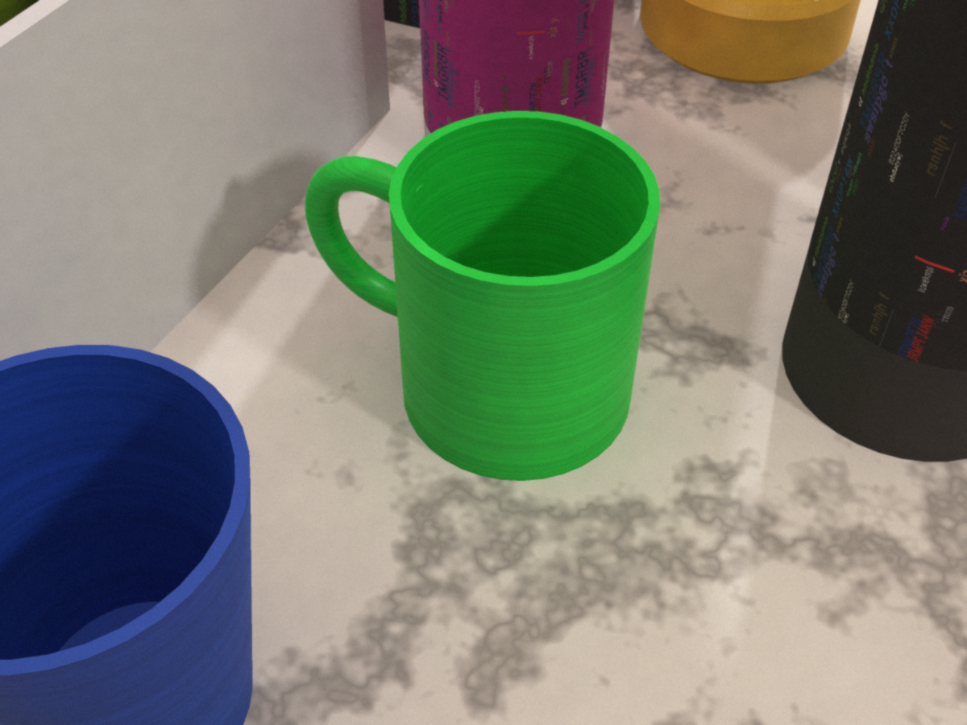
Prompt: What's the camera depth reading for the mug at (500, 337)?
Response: Close to 11.6 inches.

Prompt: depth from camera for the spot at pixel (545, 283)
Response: 11.0 inches or so.

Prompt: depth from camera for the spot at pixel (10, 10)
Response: Its depth is about 14.1 inches.

